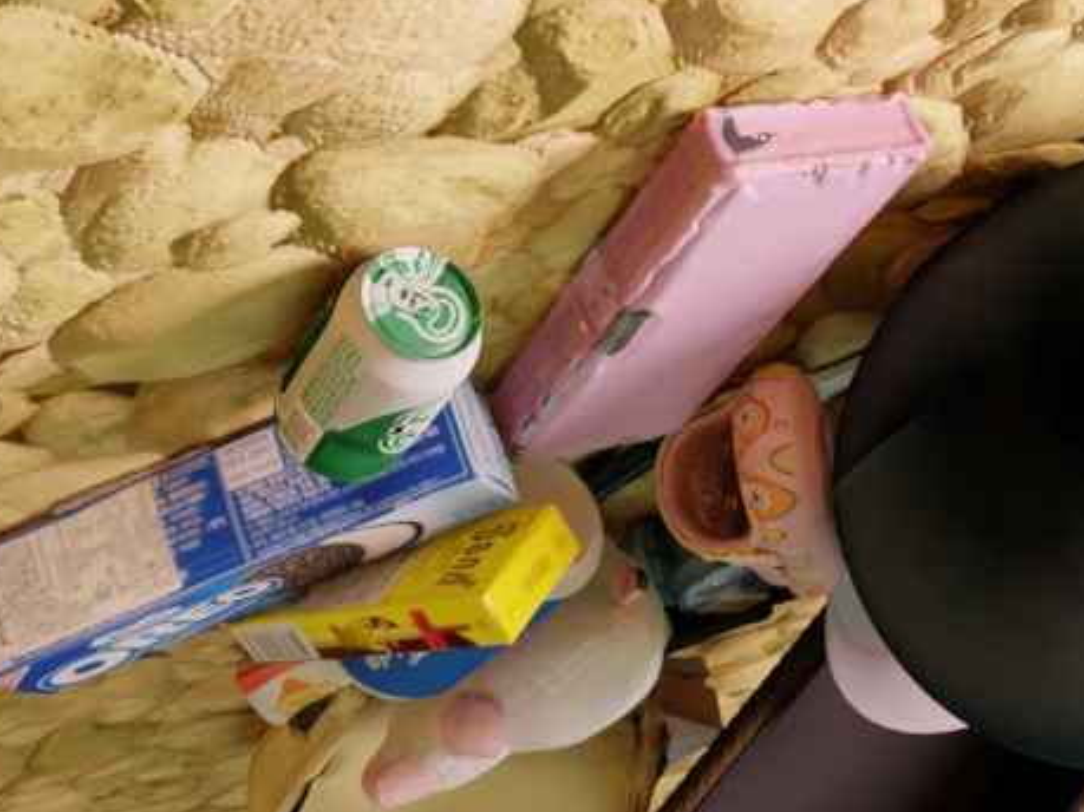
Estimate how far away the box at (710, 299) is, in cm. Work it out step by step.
Edges: (848, 100), (517, 461)
Actual span ≈ 18.7 cm
Span in the image = sqrt((848 - 517)^2 + (461 - 100)^2) = 490 px
Focal length ≈ 2170 px
Depth = focal length * actual span / span in the image = 2170 * 18.7 / 490 = 82.8 cm
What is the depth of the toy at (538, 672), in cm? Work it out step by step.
Edges: (375, 804), (659, 598)
Actual span ≈ 17.7 cm
Span in the image = sqrt((659 - 375)^2 + (804 - 598)^2) = 351 px
Depth = focal length * actual span / span in the image = 2170 * 17.7 / 351 = 109.4 cm
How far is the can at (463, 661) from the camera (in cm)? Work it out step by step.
Edges: (581, 477), (383, 698)
Actual span ≈ 13.6 cm
Span in the image = sqrt((581 - 383)^2 + (698 - 477)^2) = 297 px
Depth = focal length * actual span / span in the image = 2170 * 13.6 / 297 = 99.4 cm
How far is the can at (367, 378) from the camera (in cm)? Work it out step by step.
Edges: (456, 264), (310, 470)
Actual span ≈ 9.0 cm
Span in the image = sqrt((456 - 310)^2 + (470 - 264)^2) = 252 px
Depth = focal length * actual span / span in the image = 2170 * 9.0 / 252 = 77.5 cm
